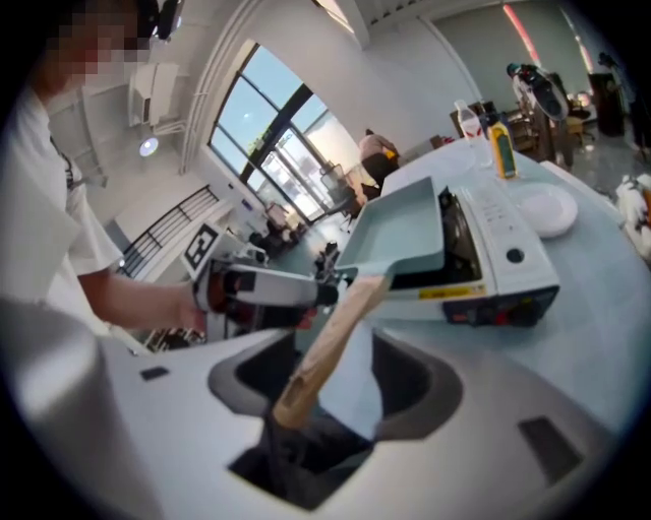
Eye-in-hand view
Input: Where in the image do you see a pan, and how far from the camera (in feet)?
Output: (402, 224), 0.9 feet
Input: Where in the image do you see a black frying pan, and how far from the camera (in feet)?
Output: This photo doesn't show any black frying pan.
